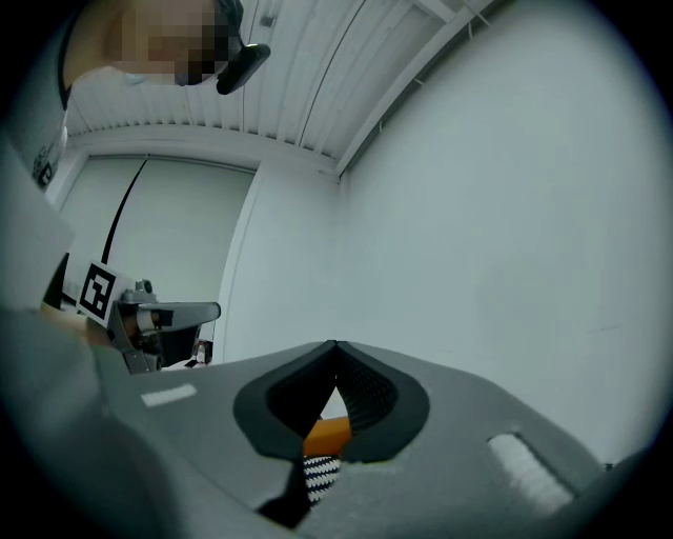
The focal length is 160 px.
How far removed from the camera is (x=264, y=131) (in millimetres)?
1370

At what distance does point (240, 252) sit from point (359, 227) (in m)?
1.070

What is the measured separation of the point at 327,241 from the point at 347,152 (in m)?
0.990

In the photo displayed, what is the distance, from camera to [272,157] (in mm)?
1526

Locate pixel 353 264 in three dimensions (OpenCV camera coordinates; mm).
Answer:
(126, -17, 1302)

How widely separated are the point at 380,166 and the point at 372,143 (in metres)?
0.456

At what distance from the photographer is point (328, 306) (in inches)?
59.02

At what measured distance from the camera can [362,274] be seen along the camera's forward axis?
1.160 m

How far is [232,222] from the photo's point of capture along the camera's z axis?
4.606 ft

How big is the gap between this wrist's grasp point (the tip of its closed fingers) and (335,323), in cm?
139.2

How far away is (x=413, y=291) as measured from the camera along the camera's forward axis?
721 millimetres

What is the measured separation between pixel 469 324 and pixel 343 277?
3.506 feet

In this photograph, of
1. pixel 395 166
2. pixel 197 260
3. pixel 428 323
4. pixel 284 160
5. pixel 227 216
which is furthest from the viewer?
pixel 284 160

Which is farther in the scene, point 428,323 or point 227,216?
point 227,216

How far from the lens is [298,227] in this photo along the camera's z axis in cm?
152.6

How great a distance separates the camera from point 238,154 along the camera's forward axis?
1.324 meters

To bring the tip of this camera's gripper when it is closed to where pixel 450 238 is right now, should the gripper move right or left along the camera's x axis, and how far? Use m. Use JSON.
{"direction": "right", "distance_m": 0.479}

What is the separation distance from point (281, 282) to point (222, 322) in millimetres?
617

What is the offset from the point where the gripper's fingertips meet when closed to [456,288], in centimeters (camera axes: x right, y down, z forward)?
(46.3, 3.2, 42.1)

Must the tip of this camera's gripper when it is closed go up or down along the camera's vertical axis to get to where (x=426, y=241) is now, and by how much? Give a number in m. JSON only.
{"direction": "up", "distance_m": 0.174}

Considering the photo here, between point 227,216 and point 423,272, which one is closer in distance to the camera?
point 423,272

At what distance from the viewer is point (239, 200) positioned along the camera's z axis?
4.807ft

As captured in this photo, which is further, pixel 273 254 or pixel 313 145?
pixel 313 145

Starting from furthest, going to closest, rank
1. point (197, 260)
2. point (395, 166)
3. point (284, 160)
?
point (284, 160) → point (197, 260) → point (395, 166)

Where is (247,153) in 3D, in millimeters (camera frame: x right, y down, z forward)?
(-980, -1226, 1359)

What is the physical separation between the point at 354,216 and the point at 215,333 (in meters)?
1.615

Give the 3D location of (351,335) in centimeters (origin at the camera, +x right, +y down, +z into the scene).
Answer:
(9.8, 50.9, 112.4)
